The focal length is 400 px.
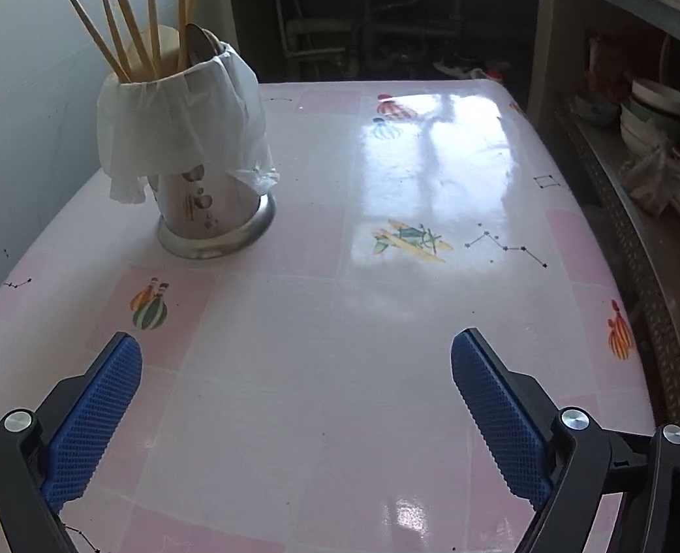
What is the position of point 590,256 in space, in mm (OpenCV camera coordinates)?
(233, -11, 321)

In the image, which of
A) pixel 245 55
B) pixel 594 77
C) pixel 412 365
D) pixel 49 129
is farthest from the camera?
pixel 245 55

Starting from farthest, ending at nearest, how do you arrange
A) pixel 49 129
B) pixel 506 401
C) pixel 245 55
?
pixel 245 55, pixel 49 129, pixel 506 401

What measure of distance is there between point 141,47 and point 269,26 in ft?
4.572

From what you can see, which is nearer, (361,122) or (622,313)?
(622,313)

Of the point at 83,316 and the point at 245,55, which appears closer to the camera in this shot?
the point at 83,316

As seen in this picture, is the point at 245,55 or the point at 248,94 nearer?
the point at 248,94

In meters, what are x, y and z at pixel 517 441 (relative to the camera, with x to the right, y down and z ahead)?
(0.037, 0.034, 0.072)

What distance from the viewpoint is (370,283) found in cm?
31.7

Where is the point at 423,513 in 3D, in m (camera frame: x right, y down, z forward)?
(0.050, 0.136, 0.198)

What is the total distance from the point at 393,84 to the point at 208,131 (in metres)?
0.438

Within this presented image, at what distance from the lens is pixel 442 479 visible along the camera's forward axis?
8.31 inches

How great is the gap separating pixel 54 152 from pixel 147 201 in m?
0.401

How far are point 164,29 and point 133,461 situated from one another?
1.100 feet

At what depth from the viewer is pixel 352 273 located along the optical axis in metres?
0.324

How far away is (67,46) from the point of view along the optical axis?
54.7cm

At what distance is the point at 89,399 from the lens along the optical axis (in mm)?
70

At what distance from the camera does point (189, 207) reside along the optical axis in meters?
0.314

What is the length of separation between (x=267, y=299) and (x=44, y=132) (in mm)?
610

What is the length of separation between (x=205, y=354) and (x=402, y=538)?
0.183 m

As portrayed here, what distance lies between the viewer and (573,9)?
0.684 metres

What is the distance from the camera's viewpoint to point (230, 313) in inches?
11.87

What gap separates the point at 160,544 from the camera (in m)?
0.182
